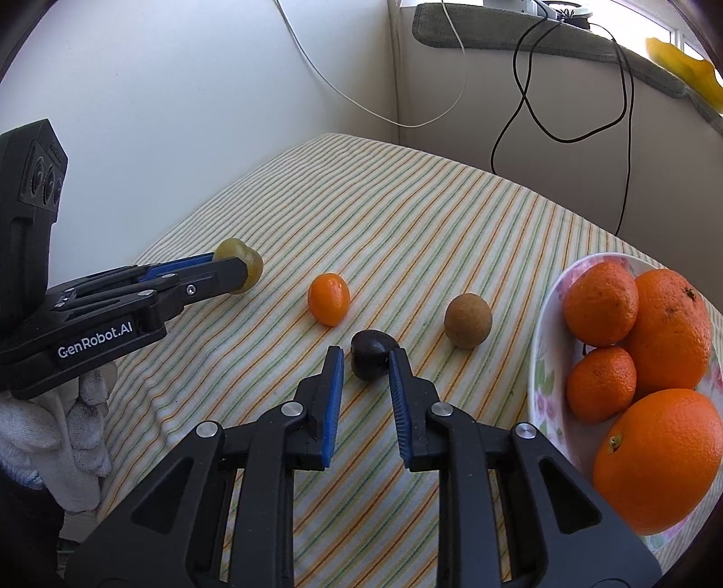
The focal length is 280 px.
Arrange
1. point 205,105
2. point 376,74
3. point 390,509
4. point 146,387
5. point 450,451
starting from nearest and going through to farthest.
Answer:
point 450,451 → point 390,509 → point 146,387 → point 205,105 → point 376,74

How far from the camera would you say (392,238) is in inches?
7.36

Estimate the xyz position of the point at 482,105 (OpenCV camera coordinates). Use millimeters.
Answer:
(178, -267, 321)

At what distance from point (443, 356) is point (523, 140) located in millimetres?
367

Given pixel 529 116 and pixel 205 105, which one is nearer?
pixel 205 105

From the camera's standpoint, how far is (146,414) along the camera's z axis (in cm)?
11.6

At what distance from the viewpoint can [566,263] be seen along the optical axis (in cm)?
15.5

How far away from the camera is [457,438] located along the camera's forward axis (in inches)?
2.44

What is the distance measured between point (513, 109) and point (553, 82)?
0.08m

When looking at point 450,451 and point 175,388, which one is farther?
point 175,388

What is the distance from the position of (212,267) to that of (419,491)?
0.474 feet

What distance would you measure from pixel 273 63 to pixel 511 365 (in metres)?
0.36

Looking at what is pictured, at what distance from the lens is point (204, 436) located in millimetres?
57

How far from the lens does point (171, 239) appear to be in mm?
226

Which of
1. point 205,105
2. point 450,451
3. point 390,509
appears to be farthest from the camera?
point 205,105

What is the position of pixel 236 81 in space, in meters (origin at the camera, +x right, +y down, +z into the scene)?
(-0.135, -0.217, 0.215)

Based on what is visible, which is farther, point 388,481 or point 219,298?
point 219,298

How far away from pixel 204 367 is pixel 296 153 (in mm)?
259

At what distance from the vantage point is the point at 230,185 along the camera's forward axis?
27.2 centimetres

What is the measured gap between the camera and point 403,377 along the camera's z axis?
94 millimetres

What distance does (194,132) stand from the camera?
8.39 inches

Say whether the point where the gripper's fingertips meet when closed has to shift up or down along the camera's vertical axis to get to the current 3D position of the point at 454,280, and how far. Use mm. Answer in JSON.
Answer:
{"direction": "up", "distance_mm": 39}

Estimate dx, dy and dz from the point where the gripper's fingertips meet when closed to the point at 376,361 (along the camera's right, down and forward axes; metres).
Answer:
(0.005, -0.004, -0.015)

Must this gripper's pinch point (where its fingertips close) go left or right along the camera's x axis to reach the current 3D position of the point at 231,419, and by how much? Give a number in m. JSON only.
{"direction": "left", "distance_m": 0.068}

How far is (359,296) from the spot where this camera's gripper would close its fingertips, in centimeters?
4.4

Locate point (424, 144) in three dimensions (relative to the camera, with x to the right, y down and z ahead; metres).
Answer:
(0.110, -0.253, 0.447)

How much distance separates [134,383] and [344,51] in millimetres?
441
